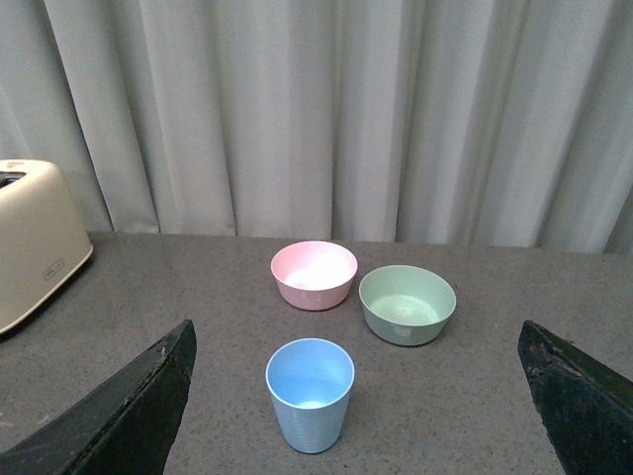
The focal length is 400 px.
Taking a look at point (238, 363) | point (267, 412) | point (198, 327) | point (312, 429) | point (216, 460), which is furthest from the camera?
point (198, 327)

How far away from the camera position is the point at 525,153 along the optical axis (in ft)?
2.053

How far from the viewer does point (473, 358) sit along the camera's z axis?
0.460 meters

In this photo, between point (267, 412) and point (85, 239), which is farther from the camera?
point (85, 239)

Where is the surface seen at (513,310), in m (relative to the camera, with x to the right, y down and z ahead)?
(0.269, 0.093, 0.535)

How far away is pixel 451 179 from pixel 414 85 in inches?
6.28

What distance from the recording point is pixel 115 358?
0.463 m

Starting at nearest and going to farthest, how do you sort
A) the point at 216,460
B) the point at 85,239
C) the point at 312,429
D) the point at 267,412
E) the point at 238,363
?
1. the point at 312,429
2. the point at 216,460
3. the point at 267,412
4. the point at 238,363
5. the point at 85,239

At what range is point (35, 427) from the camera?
386 mm

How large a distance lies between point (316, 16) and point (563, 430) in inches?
21.74

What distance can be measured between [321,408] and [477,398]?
195mm

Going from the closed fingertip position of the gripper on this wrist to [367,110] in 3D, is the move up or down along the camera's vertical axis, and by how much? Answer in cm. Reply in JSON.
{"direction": "up", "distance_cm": 21.9}

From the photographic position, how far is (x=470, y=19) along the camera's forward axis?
1.719 ft

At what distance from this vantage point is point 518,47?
568 millimetres

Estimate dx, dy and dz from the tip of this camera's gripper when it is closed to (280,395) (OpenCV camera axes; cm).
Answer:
(-4.2, 12.1, 26.9)

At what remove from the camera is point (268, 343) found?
1.576 feet

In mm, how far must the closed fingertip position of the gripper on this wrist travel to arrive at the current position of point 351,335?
404

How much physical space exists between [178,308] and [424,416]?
0.343 meters

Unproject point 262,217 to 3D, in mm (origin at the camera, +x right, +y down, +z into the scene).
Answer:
(-97, -45, 701)

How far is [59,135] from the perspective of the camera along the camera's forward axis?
24.38 inches

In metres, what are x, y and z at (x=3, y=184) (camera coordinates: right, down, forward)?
(-0.422, -0.078, 0.525)

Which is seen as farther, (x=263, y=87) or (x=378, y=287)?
(x=263, y=87)

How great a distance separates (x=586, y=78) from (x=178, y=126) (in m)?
0.590

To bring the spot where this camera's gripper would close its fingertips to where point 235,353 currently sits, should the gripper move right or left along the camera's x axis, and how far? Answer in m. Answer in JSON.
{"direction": "left", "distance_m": 0.104}

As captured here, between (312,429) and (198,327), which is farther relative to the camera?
(198,327)

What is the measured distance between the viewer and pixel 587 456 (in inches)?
3.06

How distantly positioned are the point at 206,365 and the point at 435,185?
45.9 centimetres
